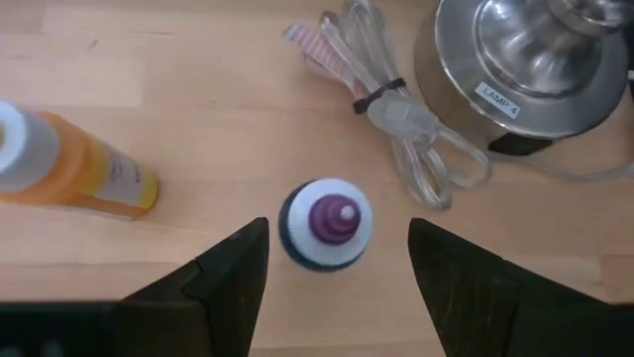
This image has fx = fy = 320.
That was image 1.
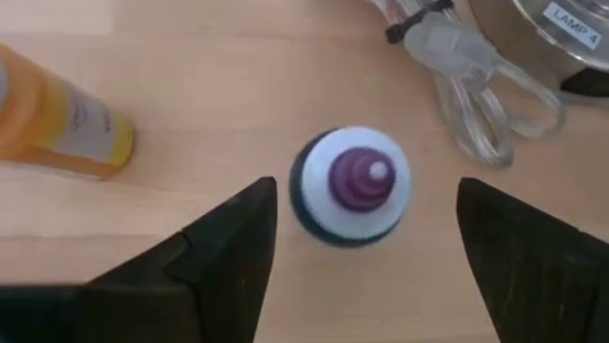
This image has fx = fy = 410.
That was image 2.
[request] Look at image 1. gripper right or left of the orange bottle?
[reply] right
